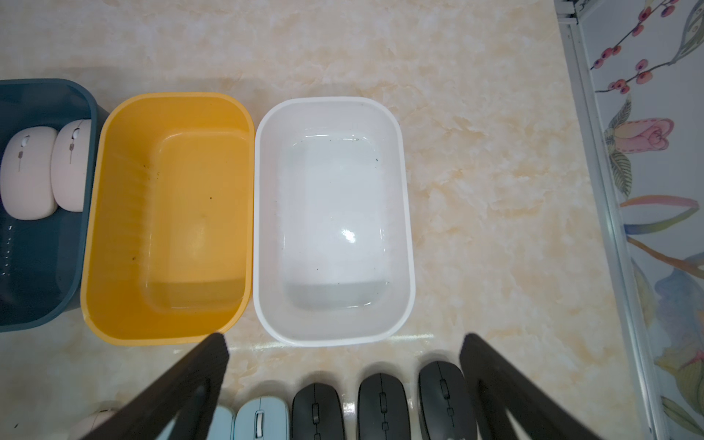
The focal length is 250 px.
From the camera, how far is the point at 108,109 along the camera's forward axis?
33.5 centimetres

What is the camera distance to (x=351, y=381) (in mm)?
294

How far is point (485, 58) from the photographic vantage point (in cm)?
37.2

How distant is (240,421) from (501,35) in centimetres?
59.5

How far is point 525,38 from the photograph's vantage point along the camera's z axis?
381 mm

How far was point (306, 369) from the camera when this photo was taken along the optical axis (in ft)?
0.97

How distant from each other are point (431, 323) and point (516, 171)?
0.757 ft

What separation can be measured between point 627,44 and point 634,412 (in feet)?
1.58

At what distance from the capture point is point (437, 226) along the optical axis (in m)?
0.33

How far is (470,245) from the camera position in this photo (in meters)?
0.33

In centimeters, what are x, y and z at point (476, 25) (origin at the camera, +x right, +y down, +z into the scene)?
(20.6, -26.9, 38.1)

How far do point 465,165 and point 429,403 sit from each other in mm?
278

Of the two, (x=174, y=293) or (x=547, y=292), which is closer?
(x=174, y=293)

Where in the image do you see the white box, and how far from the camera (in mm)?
(407, 228), 259 mm

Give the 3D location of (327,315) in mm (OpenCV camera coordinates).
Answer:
(-19, 118, 298)

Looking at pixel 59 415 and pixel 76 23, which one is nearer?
pixel 59 415

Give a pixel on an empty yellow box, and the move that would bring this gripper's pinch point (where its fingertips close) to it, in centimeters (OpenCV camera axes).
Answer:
(95,236), offset (-25.0, -2.7, 15.2)

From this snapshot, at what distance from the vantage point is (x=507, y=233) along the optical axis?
13.02 inches
